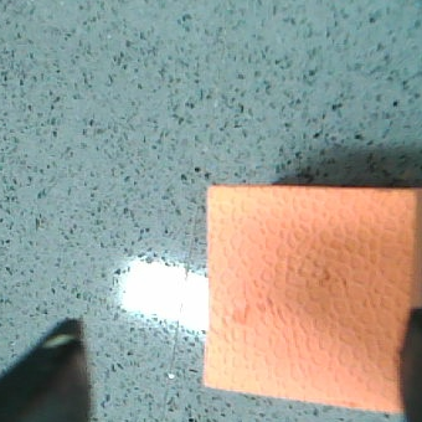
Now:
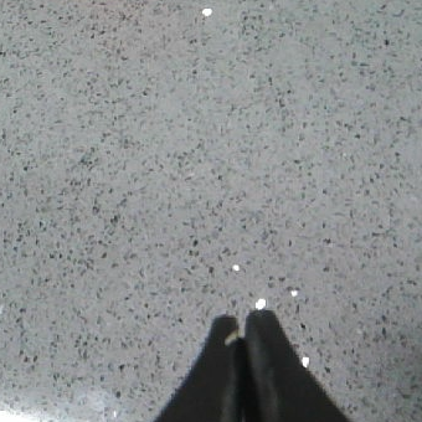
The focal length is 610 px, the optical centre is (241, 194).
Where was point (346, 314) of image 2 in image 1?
out of view
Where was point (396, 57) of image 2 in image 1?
out of view
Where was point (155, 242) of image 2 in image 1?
out of view
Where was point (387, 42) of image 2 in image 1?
out of view
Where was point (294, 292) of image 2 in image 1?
out of view
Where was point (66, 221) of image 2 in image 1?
out of view
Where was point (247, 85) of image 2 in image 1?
out of view
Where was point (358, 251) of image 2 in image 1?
out of view
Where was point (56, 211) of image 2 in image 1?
out of view
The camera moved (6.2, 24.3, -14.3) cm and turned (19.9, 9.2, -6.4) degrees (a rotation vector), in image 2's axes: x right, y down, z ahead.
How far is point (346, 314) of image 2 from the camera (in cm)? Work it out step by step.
In image 1: out of view, so can't triangulate
Depth by eye ≈ 25.6 cm
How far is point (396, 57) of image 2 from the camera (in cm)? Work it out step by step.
In image 1: out of view, so can't triangulate
Depth by eye ≈ 29.7 cm
